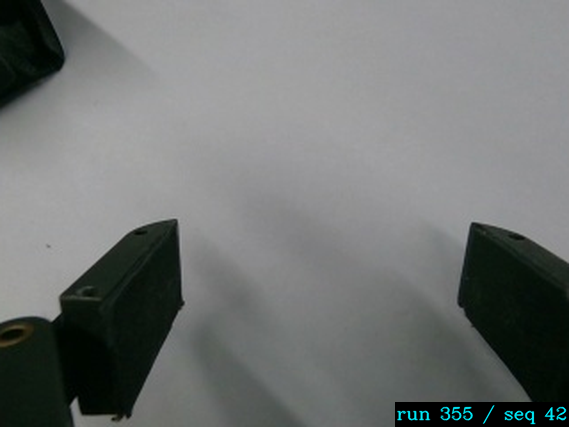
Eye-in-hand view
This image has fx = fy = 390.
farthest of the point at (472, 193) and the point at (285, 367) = The point at (472, 193)
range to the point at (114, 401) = 6.5 cm
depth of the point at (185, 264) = 12.0 cm
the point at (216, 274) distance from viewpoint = 11.8 cm
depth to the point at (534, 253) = 7.5 cm
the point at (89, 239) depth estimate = 12.4 cm
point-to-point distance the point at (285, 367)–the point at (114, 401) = 5.1 cm
